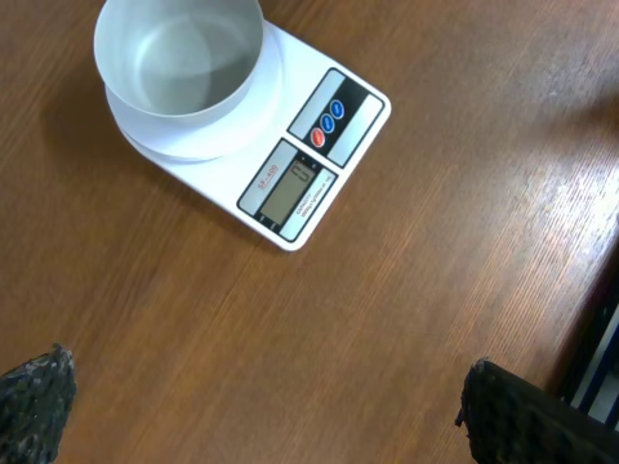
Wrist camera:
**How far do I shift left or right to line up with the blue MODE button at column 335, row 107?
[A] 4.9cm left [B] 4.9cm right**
B

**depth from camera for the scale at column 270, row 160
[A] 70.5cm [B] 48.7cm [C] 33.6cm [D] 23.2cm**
C

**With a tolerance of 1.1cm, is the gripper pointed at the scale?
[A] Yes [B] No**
B

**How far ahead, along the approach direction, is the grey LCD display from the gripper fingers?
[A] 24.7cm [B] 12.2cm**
A

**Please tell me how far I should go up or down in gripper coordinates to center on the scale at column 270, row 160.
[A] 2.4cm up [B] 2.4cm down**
B

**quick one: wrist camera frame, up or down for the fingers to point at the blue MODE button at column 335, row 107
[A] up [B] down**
A

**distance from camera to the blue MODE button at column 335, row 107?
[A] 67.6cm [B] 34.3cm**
B

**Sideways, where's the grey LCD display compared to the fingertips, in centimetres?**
1.4cm right

